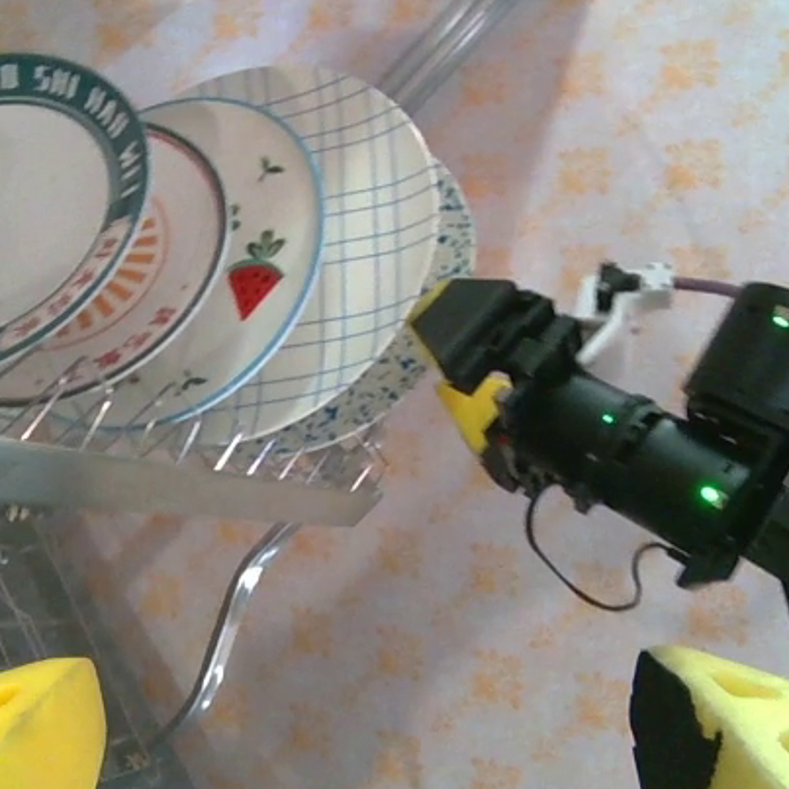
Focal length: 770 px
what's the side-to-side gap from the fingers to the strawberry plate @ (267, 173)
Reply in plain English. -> Around 6.1 centimeters left.
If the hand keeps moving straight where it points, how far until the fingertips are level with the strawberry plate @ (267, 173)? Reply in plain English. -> Approx. 37.2 centimeters.
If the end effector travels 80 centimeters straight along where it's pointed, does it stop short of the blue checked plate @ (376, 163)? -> No
